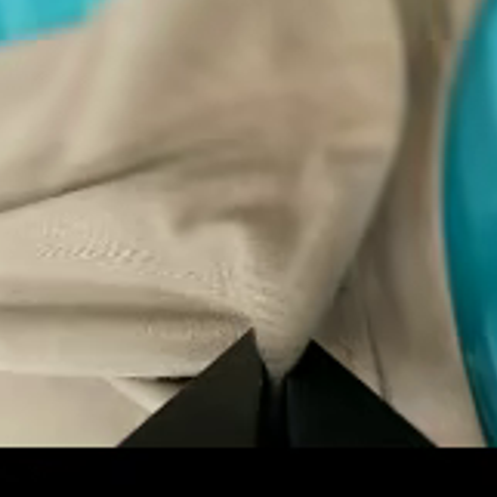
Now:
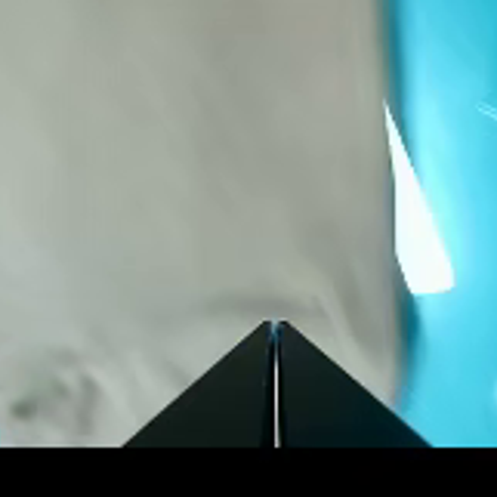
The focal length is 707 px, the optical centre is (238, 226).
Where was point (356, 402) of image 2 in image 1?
on the gripper
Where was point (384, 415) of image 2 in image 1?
on the gripper
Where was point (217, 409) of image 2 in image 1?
on the gripper
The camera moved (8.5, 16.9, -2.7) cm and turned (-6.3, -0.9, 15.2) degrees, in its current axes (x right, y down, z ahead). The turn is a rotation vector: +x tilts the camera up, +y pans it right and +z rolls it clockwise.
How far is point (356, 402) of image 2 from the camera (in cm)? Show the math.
Match in image 1: it moves with the camera, so can't triangulate
Estimated depth ≈ 14.2 cm
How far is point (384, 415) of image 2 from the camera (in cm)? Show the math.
Match in image 1: it moves with the camera, so can't triangulate
Estimated depth ≈ 13.7 cm
